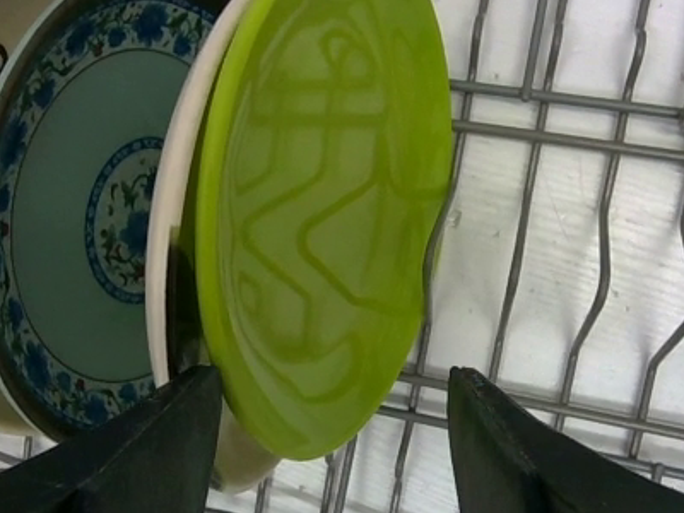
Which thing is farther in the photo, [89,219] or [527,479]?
[89,219]

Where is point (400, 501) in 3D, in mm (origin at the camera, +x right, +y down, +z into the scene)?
(24, 101, 269)

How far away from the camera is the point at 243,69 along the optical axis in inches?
5.53

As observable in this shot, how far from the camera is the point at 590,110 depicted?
9.83 inches

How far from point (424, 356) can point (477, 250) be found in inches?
1.84

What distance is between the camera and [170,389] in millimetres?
125

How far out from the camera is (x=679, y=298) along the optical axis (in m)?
0.24

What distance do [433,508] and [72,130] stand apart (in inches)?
7.63

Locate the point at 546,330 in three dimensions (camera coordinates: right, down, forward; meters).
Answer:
(0.079, 0.029, 0.255)

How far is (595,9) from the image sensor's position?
24.8 cm

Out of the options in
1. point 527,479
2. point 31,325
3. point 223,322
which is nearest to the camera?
point 527,479

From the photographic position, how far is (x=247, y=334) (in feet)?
0.53

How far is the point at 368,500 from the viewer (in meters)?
0.27

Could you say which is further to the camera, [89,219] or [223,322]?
[89,219]

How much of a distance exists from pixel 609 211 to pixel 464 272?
0.192ft

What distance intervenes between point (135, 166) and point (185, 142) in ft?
0.24

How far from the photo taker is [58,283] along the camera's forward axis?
0.19 m

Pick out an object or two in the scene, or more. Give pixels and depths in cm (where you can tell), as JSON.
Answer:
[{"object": "rack", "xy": [626, 229], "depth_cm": 24.7}, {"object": "lime green plate", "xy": [318, 195]}, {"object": "teal-patterned plate", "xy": [88, 212], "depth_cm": 19.6}]
